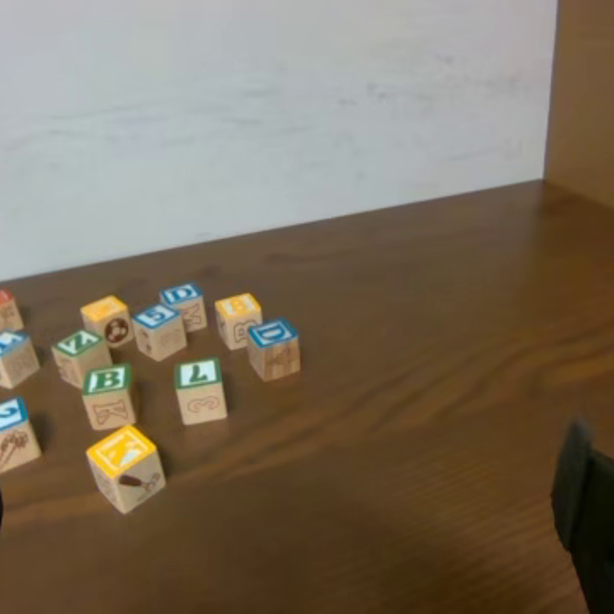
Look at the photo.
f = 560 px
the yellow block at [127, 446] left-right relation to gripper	left
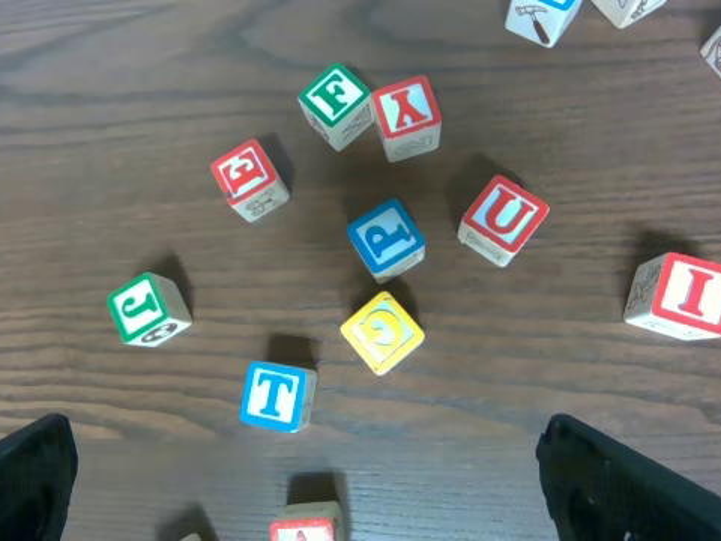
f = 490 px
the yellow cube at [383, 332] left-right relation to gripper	right
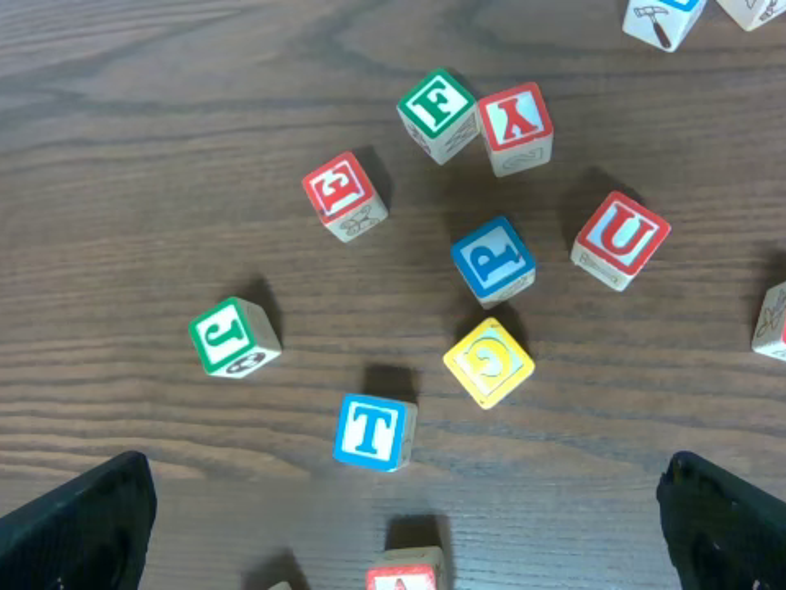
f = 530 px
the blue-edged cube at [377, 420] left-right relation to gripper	left
